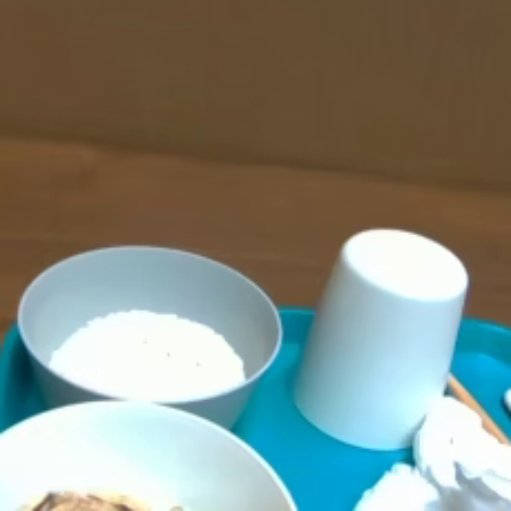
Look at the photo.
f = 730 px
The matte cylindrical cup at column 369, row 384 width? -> Approx. 63 mm.
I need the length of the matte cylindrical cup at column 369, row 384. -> Approx. 100 mm.
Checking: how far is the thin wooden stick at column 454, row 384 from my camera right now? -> Approx. 361 mm.
